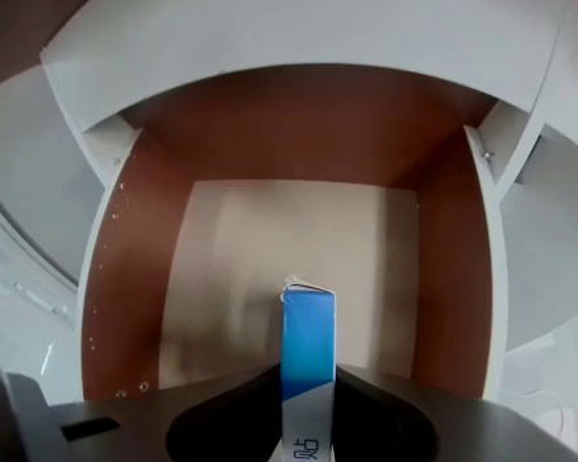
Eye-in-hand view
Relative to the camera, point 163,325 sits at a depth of 19.3cm.
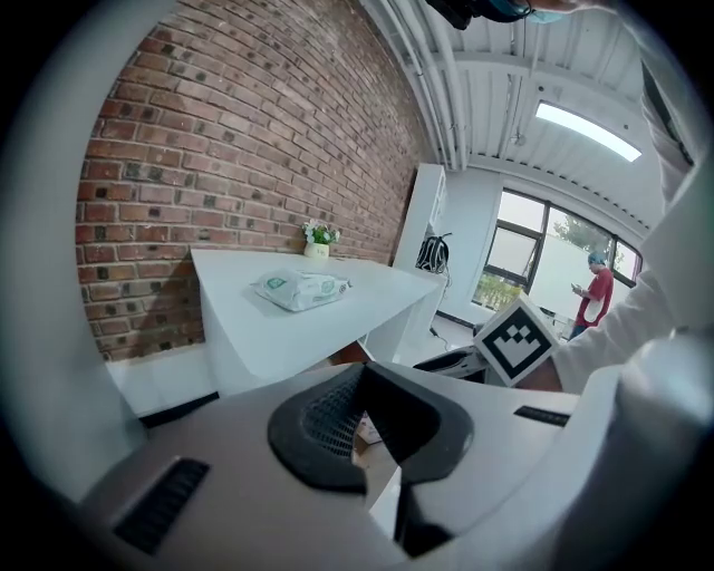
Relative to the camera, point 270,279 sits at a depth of 26.8cm.
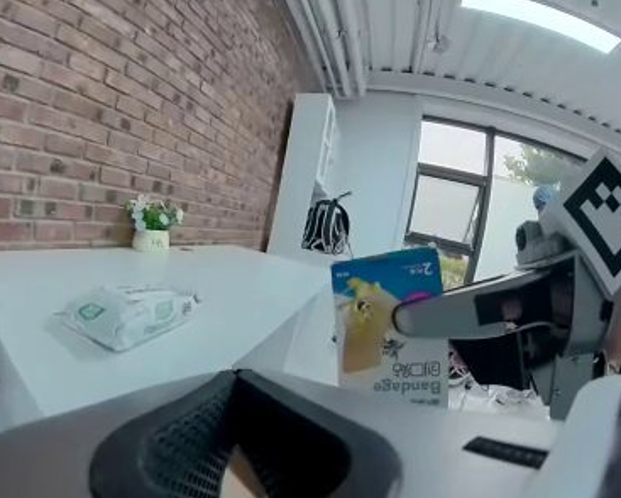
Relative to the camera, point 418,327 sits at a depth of 18.9cm.
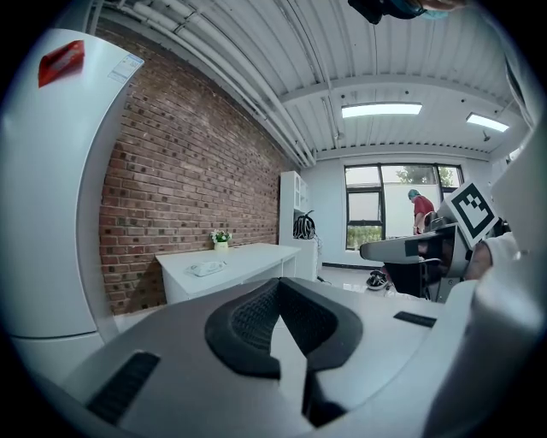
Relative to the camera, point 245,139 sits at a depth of 148.4cm.
